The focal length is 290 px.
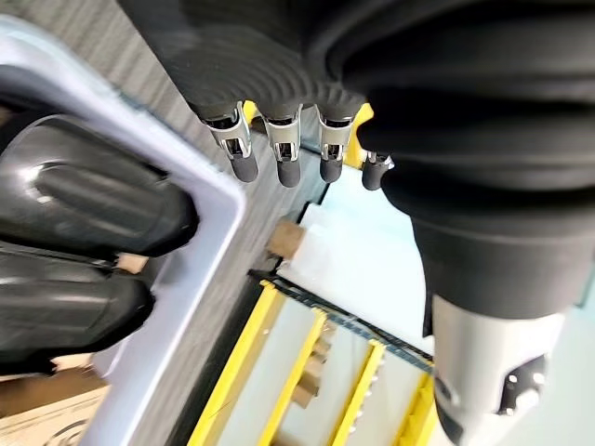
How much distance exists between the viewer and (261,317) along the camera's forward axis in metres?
1.284

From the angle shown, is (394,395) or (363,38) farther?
(394,395)

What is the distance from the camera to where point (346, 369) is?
1223mm

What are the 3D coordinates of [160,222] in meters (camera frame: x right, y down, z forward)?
(-0.205, -0.024, 0.416)

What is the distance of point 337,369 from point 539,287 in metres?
1.301

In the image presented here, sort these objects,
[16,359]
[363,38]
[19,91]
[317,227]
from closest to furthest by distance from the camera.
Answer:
[363,38] → [19,91] → [16,359] → [317,227]

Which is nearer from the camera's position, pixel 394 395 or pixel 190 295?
pixel 190 295

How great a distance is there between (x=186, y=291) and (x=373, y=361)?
95.1 cm

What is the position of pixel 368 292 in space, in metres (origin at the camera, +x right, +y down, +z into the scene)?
(0.296, 0.244, 1.342)

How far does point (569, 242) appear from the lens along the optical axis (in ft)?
0.155

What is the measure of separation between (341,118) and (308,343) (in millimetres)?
1211

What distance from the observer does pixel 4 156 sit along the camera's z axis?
0.244m

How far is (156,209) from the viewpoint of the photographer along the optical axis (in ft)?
1.319

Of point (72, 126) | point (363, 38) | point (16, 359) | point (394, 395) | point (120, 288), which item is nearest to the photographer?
point (363, 38)

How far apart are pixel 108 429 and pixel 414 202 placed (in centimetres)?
57.1

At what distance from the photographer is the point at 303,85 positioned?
0.082 m

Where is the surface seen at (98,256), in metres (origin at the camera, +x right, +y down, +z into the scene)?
(-0.253, 0.022, 0.358)

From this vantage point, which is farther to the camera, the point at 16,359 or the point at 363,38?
the point at 16,359

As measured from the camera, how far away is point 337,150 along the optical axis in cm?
16.3

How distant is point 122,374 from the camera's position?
45.4 cm

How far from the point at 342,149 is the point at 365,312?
4.094 feet

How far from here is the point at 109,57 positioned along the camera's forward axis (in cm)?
50.4

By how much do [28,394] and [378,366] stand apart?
113.5 centimetres
